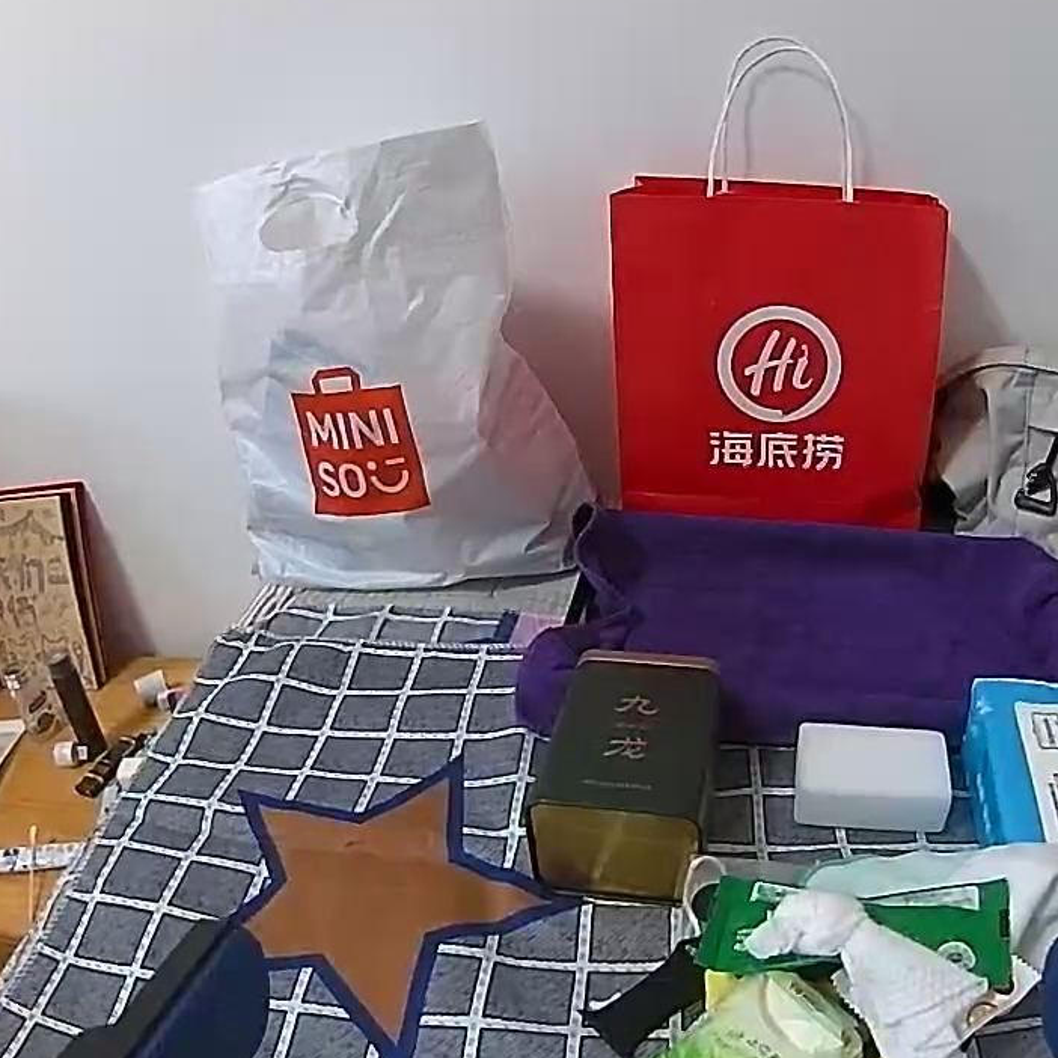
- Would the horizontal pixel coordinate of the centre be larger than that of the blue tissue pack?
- no
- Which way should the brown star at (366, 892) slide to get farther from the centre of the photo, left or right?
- left
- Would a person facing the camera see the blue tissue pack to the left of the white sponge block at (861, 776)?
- yes
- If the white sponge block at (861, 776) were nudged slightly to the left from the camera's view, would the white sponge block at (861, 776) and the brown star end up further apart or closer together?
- closer together
